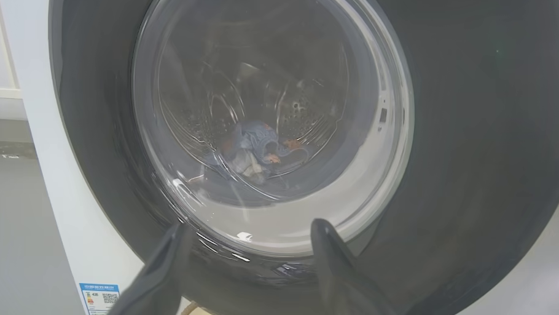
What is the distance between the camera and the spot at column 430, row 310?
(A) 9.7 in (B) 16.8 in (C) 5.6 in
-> A
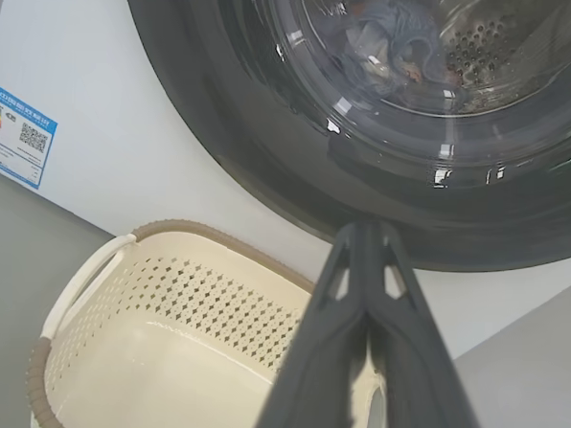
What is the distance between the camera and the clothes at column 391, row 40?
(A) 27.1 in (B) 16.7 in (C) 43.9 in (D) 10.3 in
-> B
